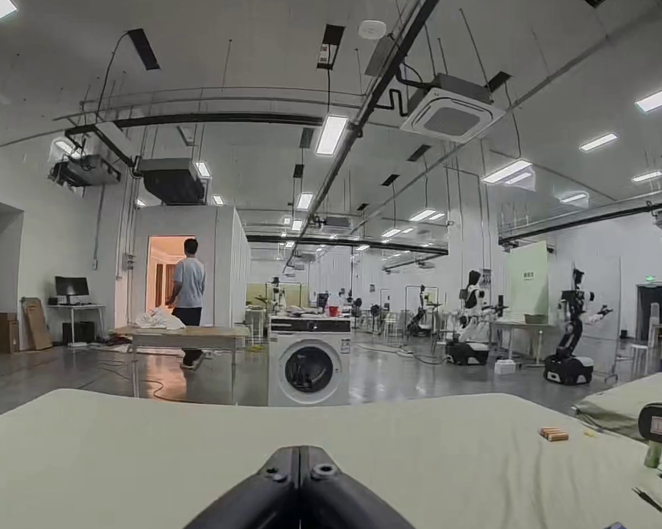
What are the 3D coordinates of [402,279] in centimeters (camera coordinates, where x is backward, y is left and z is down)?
(-923.3, -208.0, 39.9)

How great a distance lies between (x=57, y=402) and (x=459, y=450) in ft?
4.431

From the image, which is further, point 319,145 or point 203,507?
point 319,145

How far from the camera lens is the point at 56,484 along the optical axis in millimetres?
374

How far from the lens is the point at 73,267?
200.14 inches

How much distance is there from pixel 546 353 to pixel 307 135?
737.0cm

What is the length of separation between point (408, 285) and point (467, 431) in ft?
27.834

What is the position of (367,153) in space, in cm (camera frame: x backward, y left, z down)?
(-915.7, -111.4, -329.5)

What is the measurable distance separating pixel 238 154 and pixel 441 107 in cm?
676.4

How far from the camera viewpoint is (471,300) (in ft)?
16.687

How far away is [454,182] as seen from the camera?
7781 mm

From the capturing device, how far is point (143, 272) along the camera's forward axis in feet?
21.448

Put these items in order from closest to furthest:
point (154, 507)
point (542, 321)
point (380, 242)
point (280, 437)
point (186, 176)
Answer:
point (154, 507)
point (280, 437)
point (542, 321)
point (186, 176)
point (380, 242)

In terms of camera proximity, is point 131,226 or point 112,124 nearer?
point 112,124

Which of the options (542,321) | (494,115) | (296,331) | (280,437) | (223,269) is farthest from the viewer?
(223,269)

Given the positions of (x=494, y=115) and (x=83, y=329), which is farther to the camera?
(x=83, y=329)

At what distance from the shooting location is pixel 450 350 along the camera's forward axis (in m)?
4.939

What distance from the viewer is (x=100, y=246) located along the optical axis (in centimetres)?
569.6

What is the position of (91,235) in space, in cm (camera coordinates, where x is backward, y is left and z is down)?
(-566.1, 514.0, -80.7)

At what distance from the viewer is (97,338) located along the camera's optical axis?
16.860ft

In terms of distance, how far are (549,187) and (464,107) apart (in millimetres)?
8671

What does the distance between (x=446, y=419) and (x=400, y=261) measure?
843.0cm

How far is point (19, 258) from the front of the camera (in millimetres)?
3544
